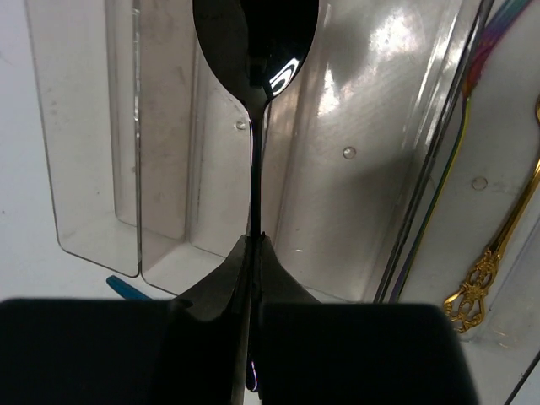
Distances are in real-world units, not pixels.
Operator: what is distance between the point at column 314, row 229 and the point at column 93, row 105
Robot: They're about 20.3 cm apart.
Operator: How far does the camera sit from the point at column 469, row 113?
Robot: Estimated at 18.4 cm.
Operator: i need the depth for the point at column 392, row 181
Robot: 21.2 cm.
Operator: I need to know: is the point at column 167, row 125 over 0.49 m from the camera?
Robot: No
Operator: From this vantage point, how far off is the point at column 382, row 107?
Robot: It's roughly 19.9 cm from the lens.
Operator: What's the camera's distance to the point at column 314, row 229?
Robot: Roughly 24.3 cm from the viewpoint.
